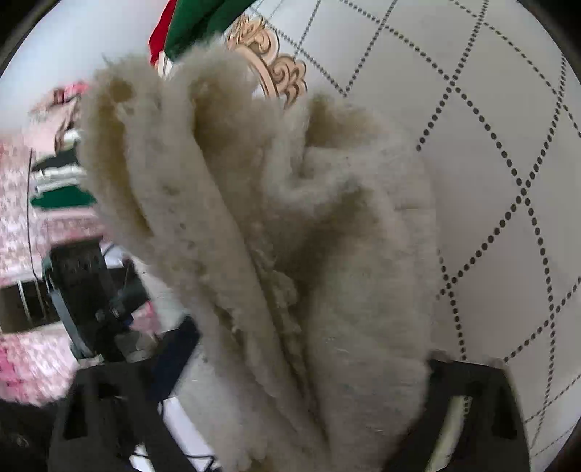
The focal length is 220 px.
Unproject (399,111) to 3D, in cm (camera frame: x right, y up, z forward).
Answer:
(6.0, 7.5, 10.0)

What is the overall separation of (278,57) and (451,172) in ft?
0.576

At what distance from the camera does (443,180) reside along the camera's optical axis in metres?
0.092

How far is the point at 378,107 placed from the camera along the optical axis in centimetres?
10.8

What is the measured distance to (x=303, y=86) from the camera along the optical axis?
144mm

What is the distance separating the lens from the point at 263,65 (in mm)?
168

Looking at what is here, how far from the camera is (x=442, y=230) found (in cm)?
9.8

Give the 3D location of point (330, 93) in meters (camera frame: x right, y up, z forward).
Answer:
(0.026, 0.104, 0.129)

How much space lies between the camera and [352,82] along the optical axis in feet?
0.384

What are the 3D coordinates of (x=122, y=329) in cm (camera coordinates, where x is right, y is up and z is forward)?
(-30.9, -15.3, 30.8)

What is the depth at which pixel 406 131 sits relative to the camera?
0.336 feet

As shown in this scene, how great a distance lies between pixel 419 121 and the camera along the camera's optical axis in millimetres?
94

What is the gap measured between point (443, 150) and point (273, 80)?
15.6cm

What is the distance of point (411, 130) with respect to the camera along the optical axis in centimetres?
10.0
